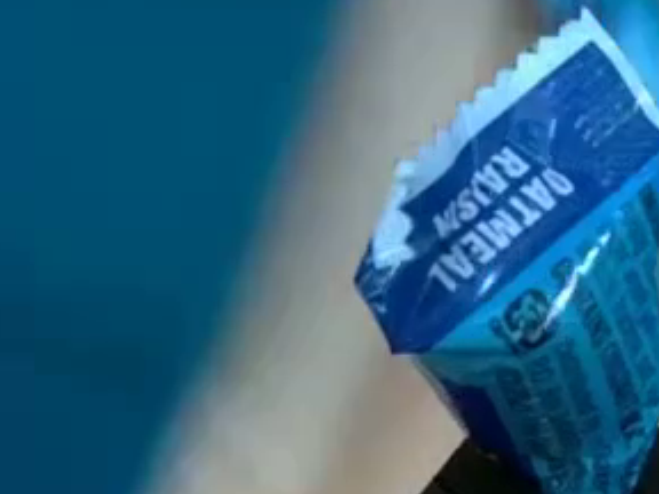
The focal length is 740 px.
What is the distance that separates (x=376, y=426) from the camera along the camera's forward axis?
0.727 ft

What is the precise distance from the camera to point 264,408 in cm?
22.4

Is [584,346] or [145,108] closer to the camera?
[584,346]

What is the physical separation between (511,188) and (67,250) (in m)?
0.183

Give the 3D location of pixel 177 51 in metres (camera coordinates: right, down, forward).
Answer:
(-0.039, -0.053, 0.215)

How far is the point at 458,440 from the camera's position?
0.220 m

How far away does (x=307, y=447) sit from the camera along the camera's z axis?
8.82 inches

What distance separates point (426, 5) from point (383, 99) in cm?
2.8

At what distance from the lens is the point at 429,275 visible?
0.063 metres

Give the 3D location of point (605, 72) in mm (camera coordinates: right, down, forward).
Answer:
(25, -16, 64)

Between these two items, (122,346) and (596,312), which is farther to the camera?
(122,346)

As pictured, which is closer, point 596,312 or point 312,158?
point 596,312

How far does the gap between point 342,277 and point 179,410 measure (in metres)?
0.061

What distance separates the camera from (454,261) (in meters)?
0.062

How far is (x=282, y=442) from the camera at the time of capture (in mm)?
224

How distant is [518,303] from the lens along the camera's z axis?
0.059m

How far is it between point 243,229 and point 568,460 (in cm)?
16.0

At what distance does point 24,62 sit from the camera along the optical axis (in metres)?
0.218

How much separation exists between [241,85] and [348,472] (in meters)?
0.116

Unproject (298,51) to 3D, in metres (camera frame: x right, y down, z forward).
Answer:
(-0.007, -0.054, 0.212)

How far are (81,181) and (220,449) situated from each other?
0.085 m
